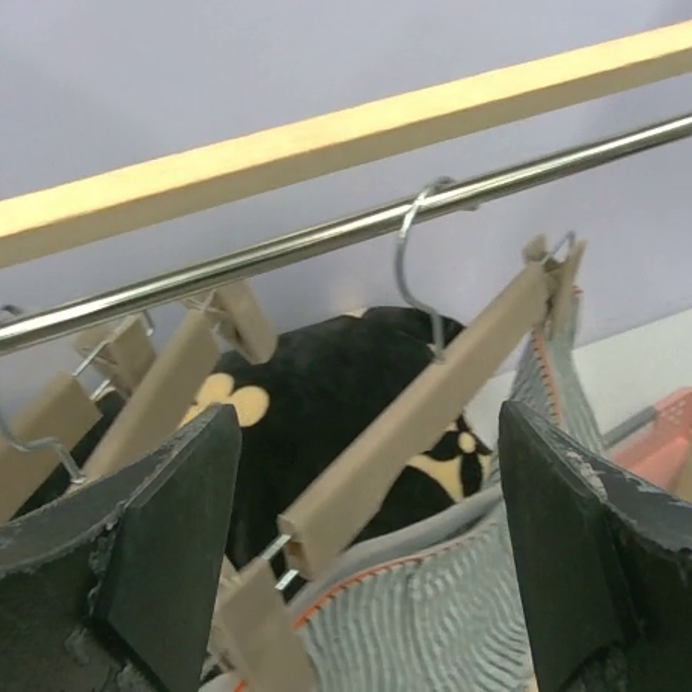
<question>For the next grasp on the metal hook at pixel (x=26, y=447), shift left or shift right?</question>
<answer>left</answer>
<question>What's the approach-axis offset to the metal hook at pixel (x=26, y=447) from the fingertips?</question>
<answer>4 cm</answer>
